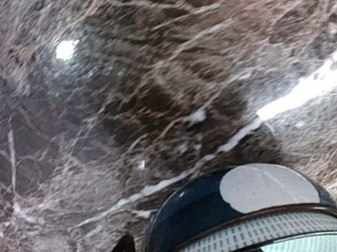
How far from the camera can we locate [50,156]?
142mm

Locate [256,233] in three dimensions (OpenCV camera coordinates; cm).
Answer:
(2.7, 3.4, 7.5)

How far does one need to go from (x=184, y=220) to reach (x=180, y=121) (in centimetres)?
5.5

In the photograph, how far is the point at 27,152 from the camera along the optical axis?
141 mm

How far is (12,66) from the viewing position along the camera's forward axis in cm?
12.1

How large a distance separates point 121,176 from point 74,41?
0.078 m

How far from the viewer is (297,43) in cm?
12.0

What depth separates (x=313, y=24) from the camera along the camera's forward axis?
11.6 cm

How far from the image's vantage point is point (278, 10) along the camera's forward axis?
0.114 metres

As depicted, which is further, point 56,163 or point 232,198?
point 56,163

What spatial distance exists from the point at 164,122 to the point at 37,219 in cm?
11.5

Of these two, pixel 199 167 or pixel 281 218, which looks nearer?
pixel 281 218

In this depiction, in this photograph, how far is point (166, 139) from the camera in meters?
0.139

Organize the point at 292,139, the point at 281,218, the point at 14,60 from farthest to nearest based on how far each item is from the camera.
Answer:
the point at 292,139 > the point at 14,60 > the point at 281,218

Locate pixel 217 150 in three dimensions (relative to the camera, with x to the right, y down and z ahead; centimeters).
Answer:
(2.7, 1.4, 14.3)

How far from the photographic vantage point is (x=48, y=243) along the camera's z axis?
6.76 inches

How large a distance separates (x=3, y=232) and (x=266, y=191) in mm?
192

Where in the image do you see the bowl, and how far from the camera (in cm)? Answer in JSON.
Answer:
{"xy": [248, 216], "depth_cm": 8.3}
